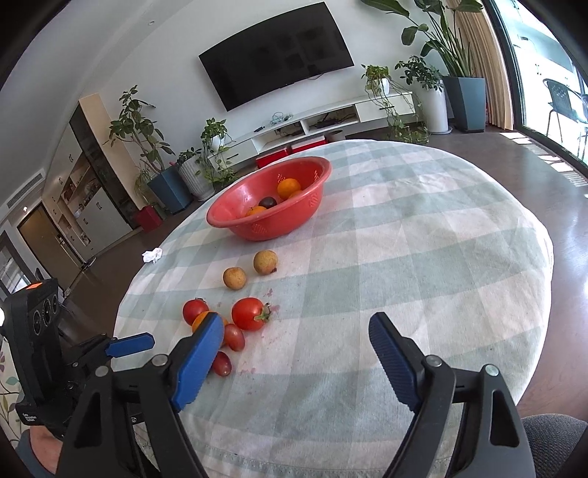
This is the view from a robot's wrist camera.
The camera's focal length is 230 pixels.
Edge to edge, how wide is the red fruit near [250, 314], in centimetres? Approximately 3.6cm.
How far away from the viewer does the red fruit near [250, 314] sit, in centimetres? The depth is 19.3cm.
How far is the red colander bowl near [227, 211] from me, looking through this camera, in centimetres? Looks like 35.2cm.
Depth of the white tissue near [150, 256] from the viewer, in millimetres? It's roughly 411mm from the lens.
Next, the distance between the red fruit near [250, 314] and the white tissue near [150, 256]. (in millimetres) 351mm or so.
